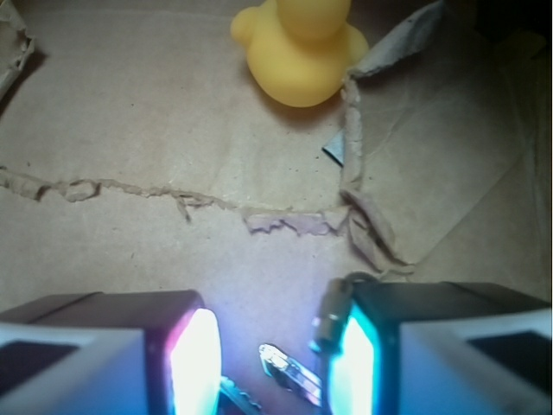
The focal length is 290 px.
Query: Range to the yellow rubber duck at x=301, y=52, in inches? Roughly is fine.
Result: The depth is 3 inches.
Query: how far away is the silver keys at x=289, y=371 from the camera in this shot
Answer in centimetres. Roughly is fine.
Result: Around 6 centimetres.
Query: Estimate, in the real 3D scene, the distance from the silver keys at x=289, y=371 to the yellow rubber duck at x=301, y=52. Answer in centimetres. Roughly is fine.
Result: Somewhere around 8 centimetres.
